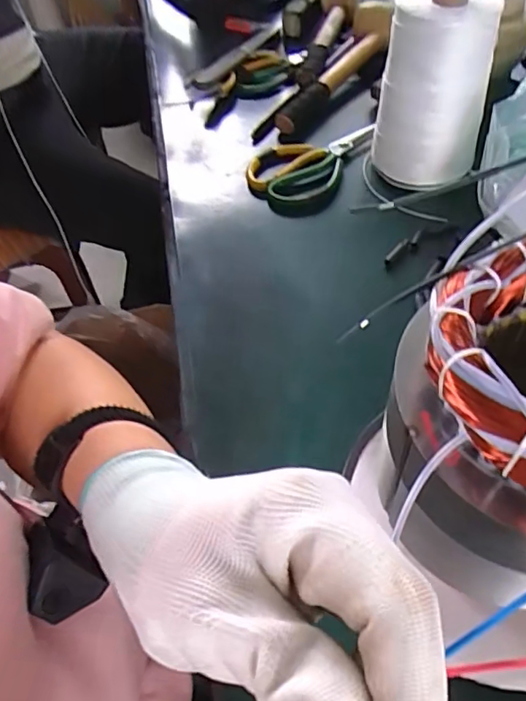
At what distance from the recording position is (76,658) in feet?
0.869

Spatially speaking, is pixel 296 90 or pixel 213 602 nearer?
pixel 213 602

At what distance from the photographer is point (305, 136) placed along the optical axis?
0.637 meters

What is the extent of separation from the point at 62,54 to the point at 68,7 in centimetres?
145.0

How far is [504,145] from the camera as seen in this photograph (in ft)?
1.652

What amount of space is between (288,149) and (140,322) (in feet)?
1.327

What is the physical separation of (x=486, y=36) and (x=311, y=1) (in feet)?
1.485

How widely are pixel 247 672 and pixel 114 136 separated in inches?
52.64

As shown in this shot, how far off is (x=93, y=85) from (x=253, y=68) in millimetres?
664

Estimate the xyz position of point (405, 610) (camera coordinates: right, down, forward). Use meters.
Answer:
(0.034, 0.062, 0.117)

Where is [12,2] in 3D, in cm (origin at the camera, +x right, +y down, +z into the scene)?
(-37.7, -53.0, 90.9)

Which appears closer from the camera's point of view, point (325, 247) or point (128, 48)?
point (325, 247)

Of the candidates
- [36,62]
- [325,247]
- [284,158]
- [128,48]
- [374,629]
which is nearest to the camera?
[374,629]

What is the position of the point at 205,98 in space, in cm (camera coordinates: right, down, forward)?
(-6.6, -31.3, 70.6)

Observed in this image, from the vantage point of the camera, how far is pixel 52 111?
0.971m

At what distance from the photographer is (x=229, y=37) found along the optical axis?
2.709 feet

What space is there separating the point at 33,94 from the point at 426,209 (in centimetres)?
71.8

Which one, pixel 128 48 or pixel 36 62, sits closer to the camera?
pixel 36 62

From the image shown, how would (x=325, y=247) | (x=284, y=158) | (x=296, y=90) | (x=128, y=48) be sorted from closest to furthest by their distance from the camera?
(x=325, y=247) < (x=284, y=158) < (x=296, y=90) < (x=128, y=48)

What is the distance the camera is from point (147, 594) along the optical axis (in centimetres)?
15.7

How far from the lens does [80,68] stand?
4.161 feet

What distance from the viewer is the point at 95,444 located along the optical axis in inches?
10.38

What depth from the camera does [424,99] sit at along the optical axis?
510mm
